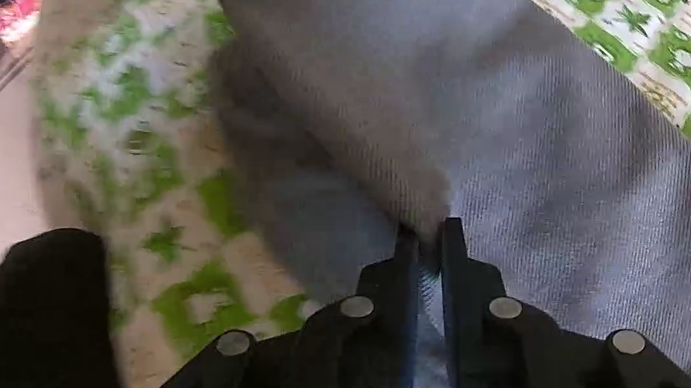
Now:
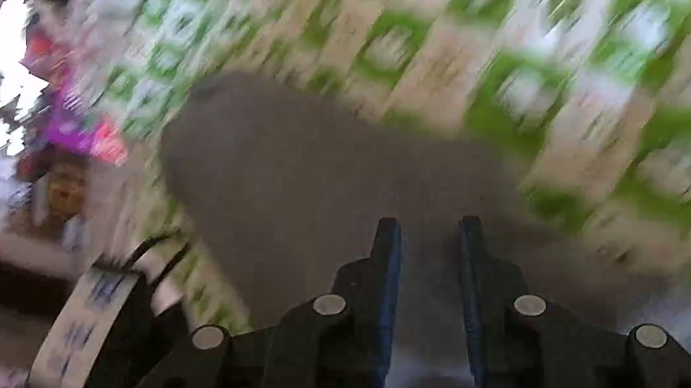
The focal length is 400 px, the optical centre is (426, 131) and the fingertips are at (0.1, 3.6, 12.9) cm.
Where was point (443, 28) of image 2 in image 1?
[651, 67]
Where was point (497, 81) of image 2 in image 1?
out of view
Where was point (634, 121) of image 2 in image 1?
out of view
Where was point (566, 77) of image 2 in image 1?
out of view
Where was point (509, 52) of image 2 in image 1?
out of view
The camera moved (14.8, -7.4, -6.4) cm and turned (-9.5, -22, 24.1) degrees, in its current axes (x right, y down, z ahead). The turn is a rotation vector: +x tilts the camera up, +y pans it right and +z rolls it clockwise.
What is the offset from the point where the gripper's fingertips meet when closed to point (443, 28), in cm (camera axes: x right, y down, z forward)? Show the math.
Match in image 1: (651, 67)
Lens distortion: too large to triangulate
Estimated depth: about 19.3 cm
Right of the camera = (x - centre x) * depth / focal length = (443 - 426) * 19.3 / 400 = 0.8 cm
Down from the camera = (y - centre y) * depth / focal length = (28 - 131) * 19.3 / 400 = -5.0 cm
Offset = (right, down, depth) - fingertips = (0.8, -5.0, 19.3) - (0.1, 3.6, 12.9) = (0.7, -8.6, 6.4) cm
Is that point where the fingertips would close? no
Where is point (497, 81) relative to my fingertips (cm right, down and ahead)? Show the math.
Match in image 1: out of view, so can't triangulate
Estimated depth: about 17.3 cm
Right of the camera = (x - centre x) * depth / focal length = (497 - 426) * 17.3 / 400 = 3.1 cm
Down from the camera = (y - centre y) * depth / focal length = (81 - 131) * 17.3 / 400 = -2.2 cm
Offset = (right, down, depth) - fingertips = (3.1, -2.2, 17.3) - (0.1, 3.6, 12.9) = (3.0, -5.8, 4.4) cm
Is that point where the fingertips would close? no
